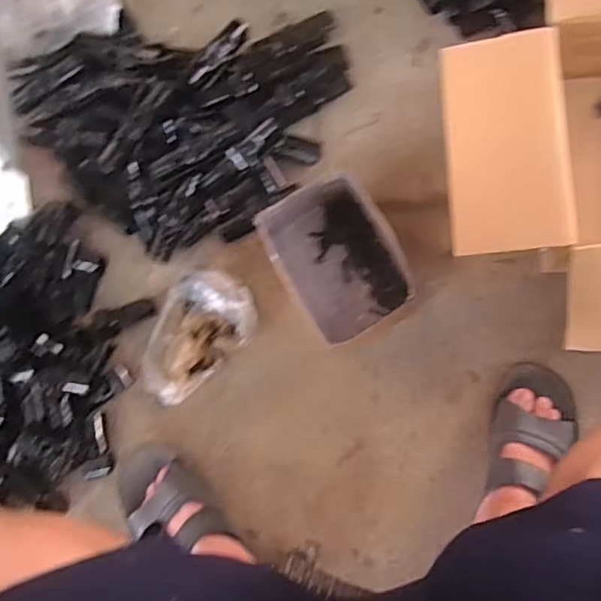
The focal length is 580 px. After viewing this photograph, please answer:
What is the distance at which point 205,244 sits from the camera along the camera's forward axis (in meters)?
0.833

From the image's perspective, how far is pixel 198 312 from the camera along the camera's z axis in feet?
2.630

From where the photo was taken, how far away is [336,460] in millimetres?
761

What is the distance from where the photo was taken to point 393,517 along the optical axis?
741mm

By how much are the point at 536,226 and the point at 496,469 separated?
293mm

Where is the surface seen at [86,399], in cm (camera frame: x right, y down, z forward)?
(-28.0, 13.1, 80.1)

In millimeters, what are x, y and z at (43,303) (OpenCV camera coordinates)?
(-339, 4, 813)

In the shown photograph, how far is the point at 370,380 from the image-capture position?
0.769m

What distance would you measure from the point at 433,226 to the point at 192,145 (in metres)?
0.348

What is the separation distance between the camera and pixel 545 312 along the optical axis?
741 millimetres

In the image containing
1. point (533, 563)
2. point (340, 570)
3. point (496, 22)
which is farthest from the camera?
point (496, 22)

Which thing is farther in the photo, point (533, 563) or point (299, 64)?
point (299, 64)

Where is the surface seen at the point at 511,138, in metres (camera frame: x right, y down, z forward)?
(0.242, -0.184, 0.643)

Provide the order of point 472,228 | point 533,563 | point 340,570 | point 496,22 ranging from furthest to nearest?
point 496,22 → point 340,570 → point 472,228 → point 533,563

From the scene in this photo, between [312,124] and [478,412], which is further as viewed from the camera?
[312,124]

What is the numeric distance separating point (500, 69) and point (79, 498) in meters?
0.760

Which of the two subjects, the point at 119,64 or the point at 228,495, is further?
the point at 119,64

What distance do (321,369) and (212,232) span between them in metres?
0.248

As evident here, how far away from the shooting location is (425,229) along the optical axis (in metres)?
0.806

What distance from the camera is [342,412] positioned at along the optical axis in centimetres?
76.7

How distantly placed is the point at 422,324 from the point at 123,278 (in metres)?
0.429

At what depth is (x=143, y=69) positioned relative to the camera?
859 millimetres

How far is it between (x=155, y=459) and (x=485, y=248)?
0.500 meters
